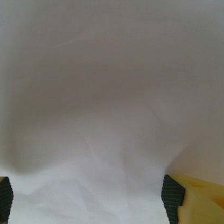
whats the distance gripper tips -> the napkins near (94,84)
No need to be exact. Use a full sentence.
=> The napkins near (94,84) lies roughly 4 cm from the fingertips.
